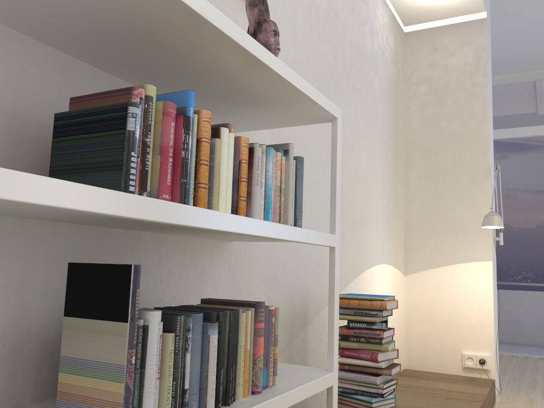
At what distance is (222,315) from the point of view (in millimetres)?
1272

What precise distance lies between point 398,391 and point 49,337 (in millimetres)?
2818

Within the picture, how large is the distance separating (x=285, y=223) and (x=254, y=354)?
0.42m

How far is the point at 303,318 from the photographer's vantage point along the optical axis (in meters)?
2.63

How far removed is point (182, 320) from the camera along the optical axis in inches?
45.1

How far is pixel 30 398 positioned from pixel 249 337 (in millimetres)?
550

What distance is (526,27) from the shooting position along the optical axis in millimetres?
5421

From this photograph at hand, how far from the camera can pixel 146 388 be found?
40.5 inches

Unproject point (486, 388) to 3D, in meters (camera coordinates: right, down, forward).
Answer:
(1.55, 1.33, 3.74)

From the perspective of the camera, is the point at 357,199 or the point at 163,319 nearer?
the point at 163,319

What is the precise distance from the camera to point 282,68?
148 cm

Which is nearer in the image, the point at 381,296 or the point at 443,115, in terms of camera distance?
the point at 381,296

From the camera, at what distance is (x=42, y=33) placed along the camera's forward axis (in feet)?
4.11

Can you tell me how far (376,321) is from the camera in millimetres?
2386

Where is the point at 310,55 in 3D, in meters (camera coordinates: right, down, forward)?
(0.21, -0.81, 2.82)

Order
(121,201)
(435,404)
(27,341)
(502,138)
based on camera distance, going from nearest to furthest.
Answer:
(121,201)
(27,341)
(435,404)
(502,138)

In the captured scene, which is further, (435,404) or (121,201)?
(435,404)

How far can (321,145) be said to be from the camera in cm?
291

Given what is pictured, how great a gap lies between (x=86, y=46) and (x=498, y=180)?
38.2ft

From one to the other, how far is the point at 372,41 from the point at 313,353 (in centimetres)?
236

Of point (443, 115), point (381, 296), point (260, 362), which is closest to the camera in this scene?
point (260, 362)

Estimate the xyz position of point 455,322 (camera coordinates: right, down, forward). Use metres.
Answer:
(1.51, 0.98, 4.26)

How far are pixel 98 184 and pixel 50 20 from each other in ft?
1.49
